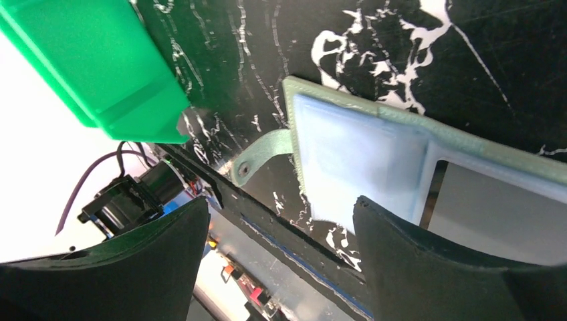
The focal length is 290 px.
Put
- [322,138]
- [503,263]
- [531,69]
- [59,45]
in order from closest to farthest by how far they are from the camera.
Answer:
[503,263], [531,69], [322,138], [59,45]

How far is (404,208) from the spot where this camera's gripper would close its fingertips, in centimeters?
7.1

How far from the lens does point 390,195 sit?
15.4 cm

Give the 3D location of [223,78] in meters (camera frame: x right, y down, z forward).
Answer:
(-0.044, -0.062, 0.211)

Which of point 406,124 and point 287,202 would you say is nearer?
point 406,124

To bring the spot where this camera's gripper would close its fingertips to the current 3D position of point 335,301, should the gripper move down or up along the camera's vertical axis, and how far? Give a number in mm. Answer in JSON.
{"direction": "down", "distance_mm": 162}

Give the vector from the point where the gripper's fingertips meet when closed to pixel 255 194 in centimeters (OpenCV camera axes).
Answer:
(-2.4, 1.8, 17.6)

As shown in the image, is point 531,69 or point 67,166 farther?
point 67,166

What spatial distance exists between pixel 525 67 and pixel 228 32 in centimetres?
14.6

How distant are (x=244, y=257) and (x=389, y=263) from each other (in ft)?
1.898

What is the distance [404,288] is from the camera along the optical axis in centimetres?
8.6

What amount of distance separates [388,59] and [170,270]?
0.113 metres

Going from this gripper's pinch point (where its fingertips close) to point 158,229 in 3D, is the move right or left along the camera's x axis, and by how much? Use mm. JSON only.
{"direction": "left", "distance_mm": 34}

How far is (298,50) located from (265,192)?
182mm

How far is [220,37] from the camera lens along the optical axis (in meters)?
0.182

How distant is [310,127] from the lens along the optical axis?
0.160 meters

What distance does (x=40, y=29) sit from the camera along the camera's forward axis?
0.191 meters

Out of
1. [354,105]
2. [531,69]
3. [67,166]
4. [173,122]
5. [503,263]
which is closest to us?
[503,263]

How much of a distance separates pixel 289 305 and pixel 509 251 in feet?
1.944

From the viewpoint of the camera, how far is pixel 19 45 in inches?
10.39

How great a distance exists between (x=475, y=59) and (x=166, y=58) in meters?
0.238

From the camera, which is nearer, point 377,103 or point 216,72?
point 377,103

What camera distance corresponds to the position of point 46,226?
0.672 metres

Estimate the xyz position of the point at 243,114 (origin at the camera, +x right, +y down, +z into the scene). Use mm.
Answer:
(-32, -38, 226)

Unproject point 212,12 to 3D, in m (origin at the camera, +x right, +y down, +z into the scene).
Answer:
(-0.043, -0.090, 0.171)

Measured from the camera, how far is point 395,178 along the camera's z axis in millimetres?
144

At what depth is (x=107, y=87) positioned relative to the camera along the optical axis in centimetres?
22.3
